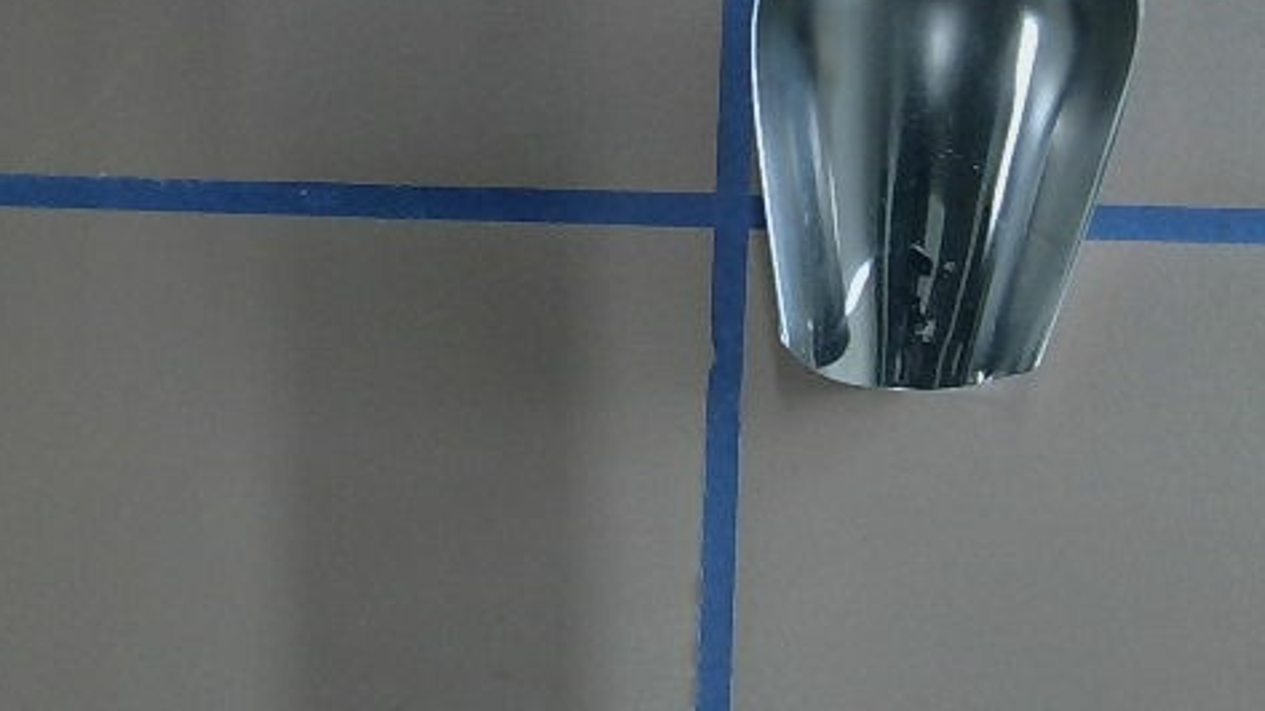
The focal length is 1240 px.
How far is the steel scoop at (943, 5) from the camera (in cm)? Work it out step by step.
Physical size ≈ 9.5 cm
Edge pixels: (755, 5), (1140, 5)
Size in the image = 1140 − 755 = 385 px
Distance from the camera = focal length × physical size / size in the image = 1240 × 9.5 / 385 = 30.6 cm
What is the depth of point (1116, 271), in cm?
34.9
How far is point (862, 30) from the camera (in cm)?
31.5
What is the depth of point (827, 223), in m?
0.33
